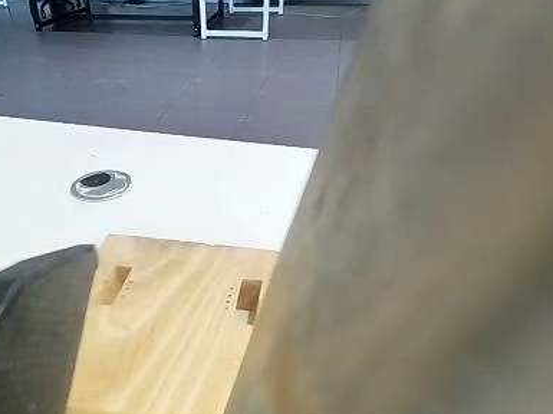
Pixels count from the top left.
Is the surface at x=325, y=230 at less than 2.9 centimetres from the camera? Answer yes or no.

no

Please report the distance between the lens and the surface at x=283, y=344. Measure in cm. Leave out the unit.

6.7

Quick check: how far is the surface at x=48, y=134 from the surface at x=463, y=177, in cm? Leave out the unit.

48.1

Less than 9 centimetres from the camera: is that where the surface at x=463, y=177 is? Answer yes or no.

yes

